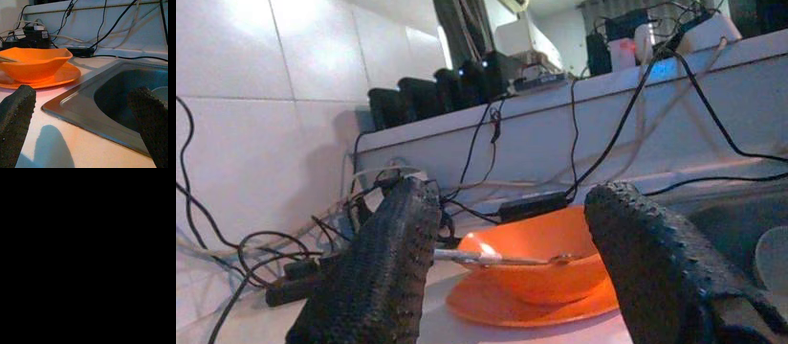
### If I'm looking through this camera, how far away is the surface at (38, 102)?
Approx. 0.240 m.

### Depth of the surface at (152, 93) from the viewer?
Approx. 0.085 m.

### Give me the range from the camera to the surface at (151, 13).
Approx. 0.485 m.

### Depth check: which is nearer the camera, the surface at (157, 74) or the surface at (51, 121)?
The surface at (51, 121).

